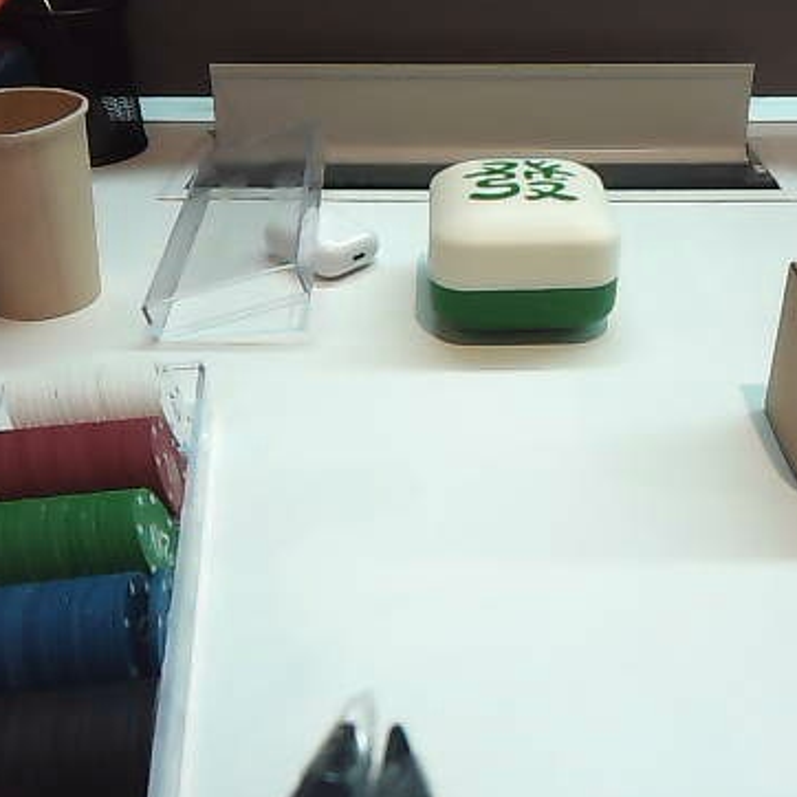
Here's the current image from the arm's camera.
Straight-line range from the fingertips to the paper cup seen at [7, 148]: sixteen inches.
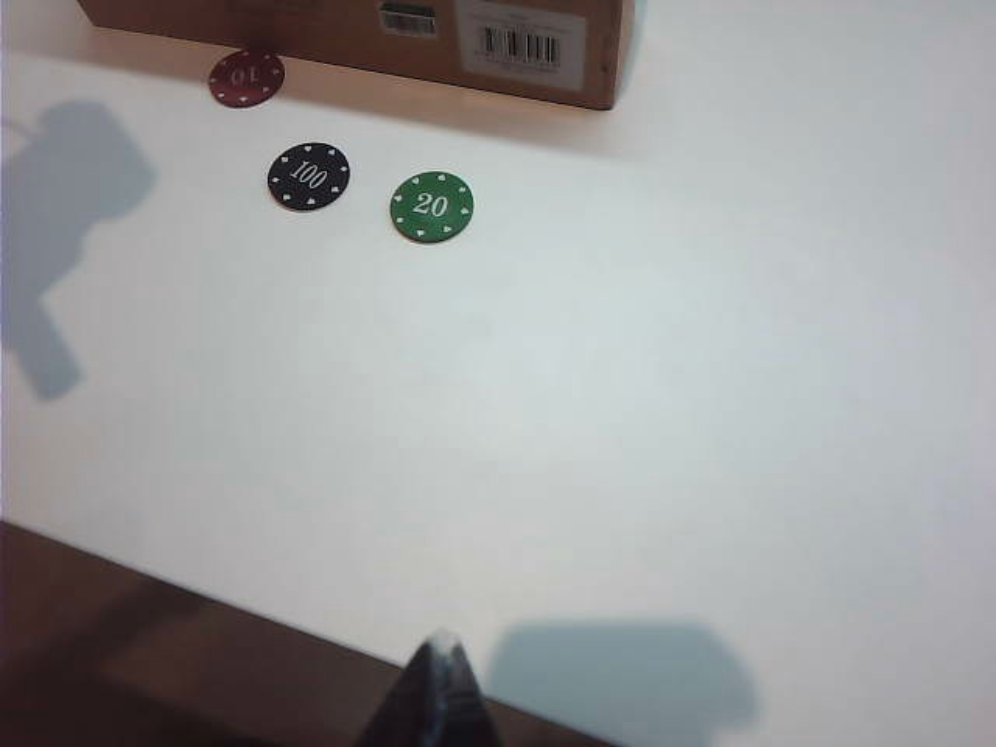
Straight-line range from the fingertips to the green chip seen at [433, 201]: ten inches.
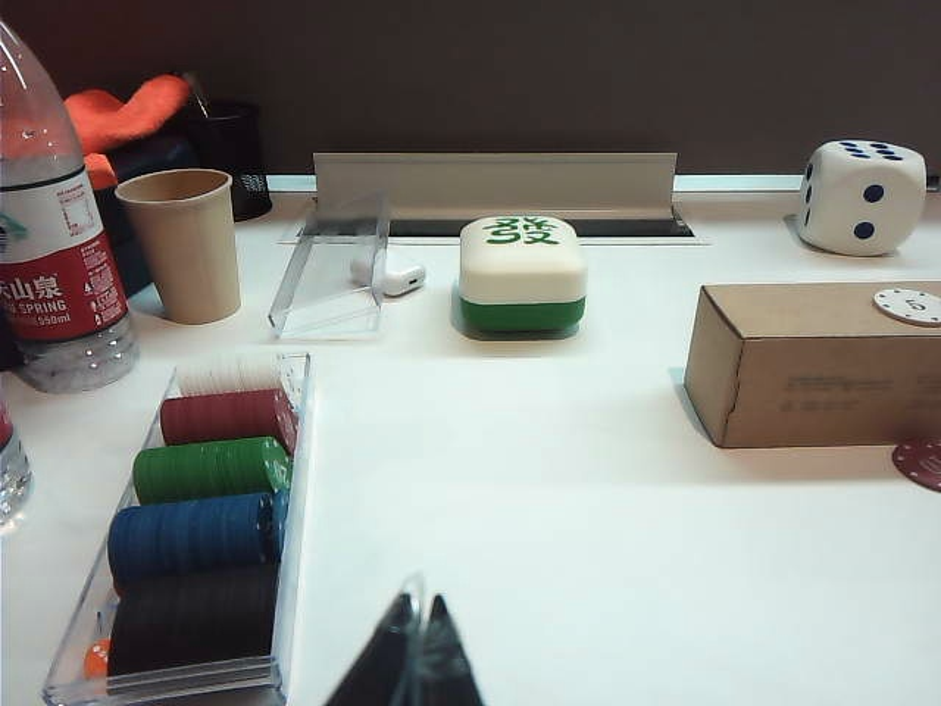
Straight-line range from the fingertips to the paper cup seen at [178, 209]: sixteen inches.
